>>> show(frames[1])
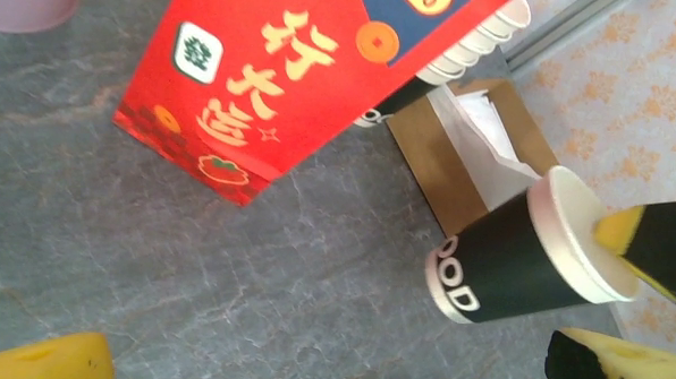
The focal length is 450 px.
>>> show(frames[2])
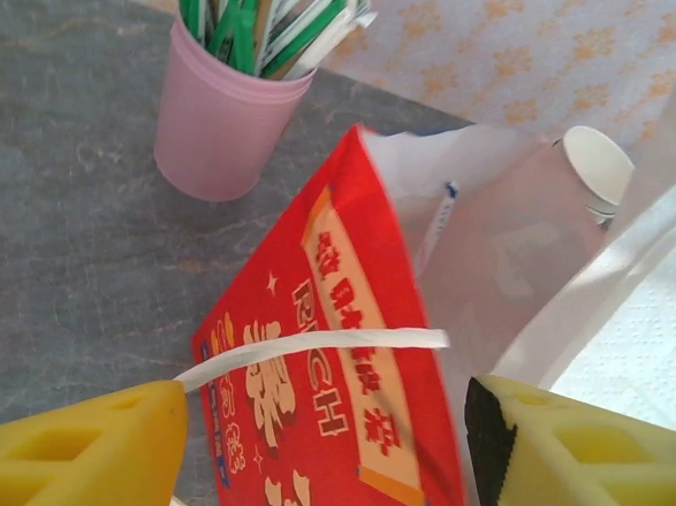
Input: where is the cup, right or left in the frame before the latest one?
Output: Right.
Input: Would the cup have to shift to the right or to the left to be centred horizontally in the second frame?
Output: Right.
